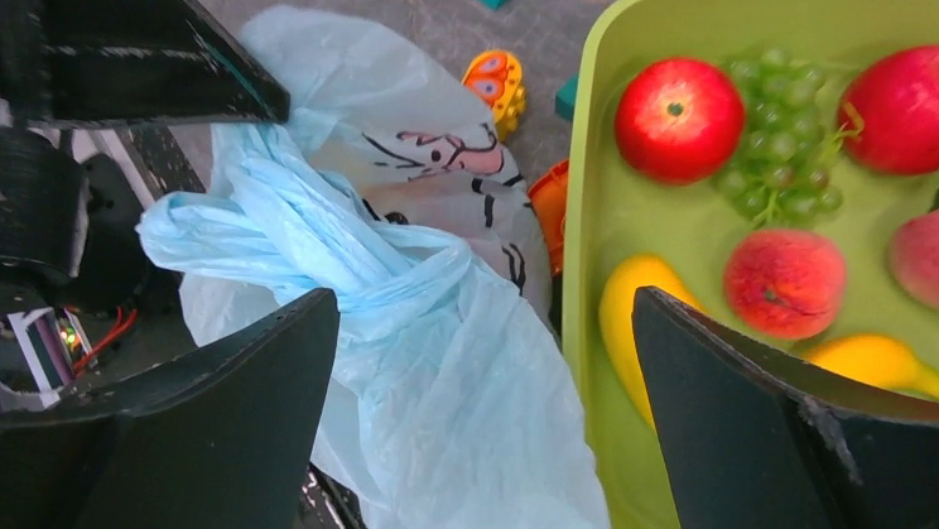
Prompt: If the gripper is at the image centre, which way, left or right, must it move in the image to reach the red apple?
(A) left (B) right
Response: (B)

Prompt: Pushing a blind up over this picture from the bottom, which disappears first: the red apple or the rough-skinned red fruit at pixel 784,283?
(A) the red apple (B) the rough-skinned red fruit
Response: (B)

